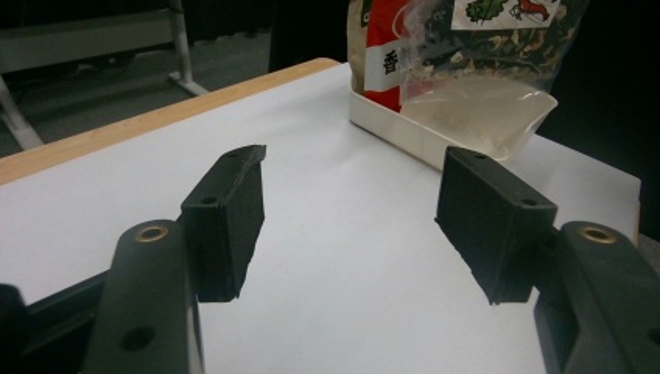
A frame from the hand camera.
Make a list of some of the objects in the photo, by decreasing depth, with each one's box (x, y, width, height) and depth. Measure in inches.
- white plastic tray: [349, 89, 208, 81], 16.9 in
- red food packet: [364, 0, 44, 112], 15.5 in
- clear plastic food bag: [400, 0, 188, 104], 14.5 in

